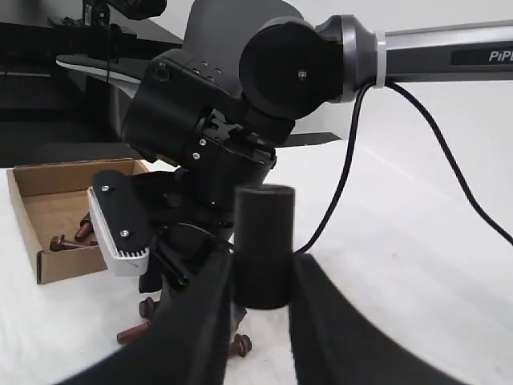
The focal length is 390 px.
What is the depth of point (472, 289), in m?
0.56
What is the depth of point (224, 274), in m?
0.10
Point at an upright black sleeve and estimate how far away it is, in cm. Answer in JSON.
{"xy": [264, 233], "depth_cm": 11.2}
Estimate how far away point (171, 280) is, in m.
0.31
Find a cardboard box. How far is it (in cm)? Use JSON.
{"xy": [32, 180], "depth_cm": 47.1}
